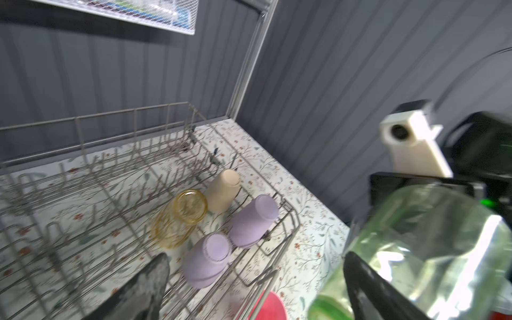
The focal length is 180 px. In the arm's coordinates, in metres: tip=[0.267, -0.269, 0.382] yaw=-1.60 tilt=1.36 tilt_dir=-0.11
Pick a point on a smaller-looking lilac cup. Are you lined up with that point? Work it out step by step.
Smaller-looking lilac cup: pixel (251, 222)
Spot straight below the gripper: below the picture
Error right in the picture ~ 0.085 m
Error up in the picture ~ 0.182 m
Picture right, in the arm's axes = (cos(yaw), sin(yaw)) = (cos(-1.60), sin(-1.60)) = (-0.029, -1.000)
Picture up, in the arm's axes = (-sin(yaw), cos(yaw)) = (1.000, -0.029)
Move = error right * picture right + error up * picture up = 0.085 * (-0.029, -1.000) + 0.182 * (1.000, -0.029) = (0.180, -0.090) m
Goal = tip + move = (0.267, -0.269) + (0.180, -0.090) = (0.447, -0.359) m
Distance to move = sqrt(0.180**2 + (-0.090)**2) = 0.201 m
Lined up (within 0.02 m)? 0.201 >= 0.02, so no
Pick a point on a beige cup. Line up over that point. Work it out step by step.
Beige cup: pixel (221, 192)
Spot straight below the gripper: below the picture
Error right in the picture ~ 0.011 m
Error up in the picture ~ 0.246 m
Picture right, in the arm's axes = (cos(yaw), sin(yaw)) = (cos(-1.60), sin(-1.60)) = (-0.029, -1.000)
Picture up, in the arm's axes = (-sin(yaw), cos(yaw)) = (1.000, -0.029)
Move = error right * picture right + error up * picture up = 0.011 * (-0.029, -1.000) + 0.246 * (1.000, -0.029) = (0.246, -0.018) m
Goal = tip + move = (0.267, -0.269) + (0.246, -0.018) = (0.513, -0.287) m
Distance to move = sqrt(0.246**2 + (-0.018)**2) = 0.247 m
Lined up before moving (within 0.02 m)? 0.247 >= 0.02, so no
